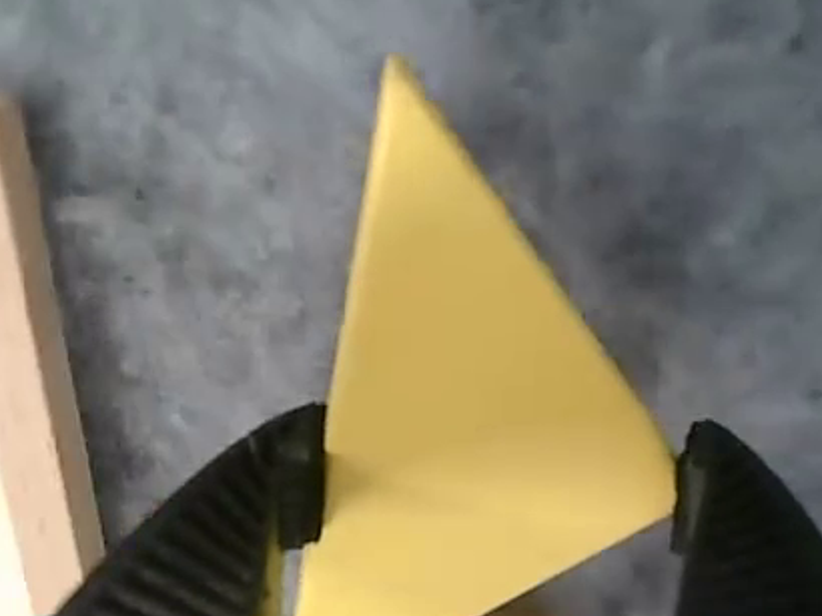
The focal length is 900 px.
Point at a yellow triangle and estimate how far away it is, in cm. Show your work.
Location: (496, 454)
Edges: (331, 385), (660, 438)
Span in pixels = sqrt((660 - 331)^2 + (438 - 385)^2) = 333 px
Physical span ≈ 4.2 cm
Distance = focal length * physical span / span in pixels = 900 * 4.2 / 333 = 11.4 cm
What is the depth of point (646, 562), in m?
0.146
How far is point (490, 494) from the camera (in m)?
0.118
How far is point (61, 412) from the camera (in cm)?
12.9
